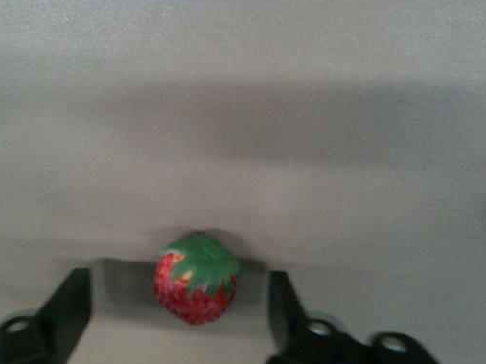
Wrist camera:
Q1. Depth to the strawberry, please. Report lengths in cm.
A1. 13.5 cm.

Q2. From this photo, how wide is the strawberry (cm)?
A2. 3.1 cm.

